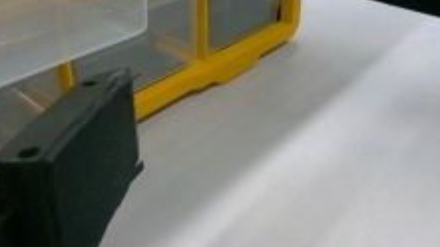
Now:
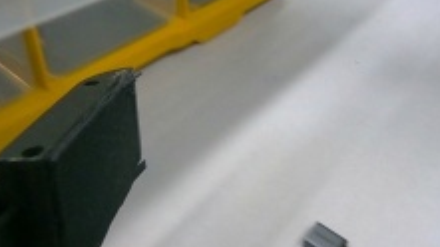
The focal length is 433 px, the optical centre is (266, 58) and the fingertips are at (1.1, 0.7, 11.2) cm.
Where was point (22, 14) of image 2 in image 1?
[61, 52]
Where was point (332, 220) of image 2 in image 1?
out of view
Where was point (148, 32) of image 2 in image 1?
[170, 74]
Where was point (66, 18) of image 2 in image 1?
[98, 60]
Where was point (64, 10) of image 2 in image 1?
[101, 47]
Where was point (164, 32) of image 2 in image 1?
[185, 74]
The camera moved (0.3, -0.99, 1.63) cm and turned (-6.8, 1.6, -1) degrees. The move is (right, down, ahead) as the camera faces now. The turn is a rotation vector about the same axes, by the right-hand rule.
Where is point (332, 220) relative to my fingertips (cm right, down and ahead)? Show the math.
Match in image 1: out of view, so can't triangulate
Depth ≈ 23.1 cm
Right of the camera = (x - centre x) * depth / focal length = (332 - 266) * 23.1 / 433 = 3.5 cm
Down from the camera = (y - centre y) * depth / focal length = (220 - 58) * 23.1 / 433 = 8.6 cm
Offset = (right, down, depth) - fingertips = (3.5, 8.6, 23.1) - (1.1, 0.7, 11.2) = (2.4, 7.9, 11.9) cm
Between the fingers? no
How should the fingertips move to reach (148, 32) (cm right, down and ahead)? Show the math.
Match in image 1: (170, 74)
Lens distortion: small
With the camera's turn undone = (170, 74) rotated by (6.8, -1.6, 1) degrees = (157, 21)
Disparity in y = 21 - 32 = -11 px
Pixels from centre = 21 - 58 = -37 px
Depth = (focal length * move down - pixels from centre * move ahead) / disparity = (433 * (-0.99) - (-37) * 1.63) / (-11) = (-428.67 - (-60.31)) / (-11) = -368.36 / (-11) = 33.5 cm
Right of the camera = (x - centre x) * depth / focal length = (148 - 266) * 33.5 / 433 = -9.1 cm
Down from the camera = (y - centre y) * depth / focal length = (32 - 58) * 33.5 / 433 = -2.0 cm
Offset = (right, down, depth) - fingertips = (-9.1, -2.0, 33.5) - (1.1, 0.7, 11.2) = (-10.2, -2.7, 22.3) cm
Between the fingers? no
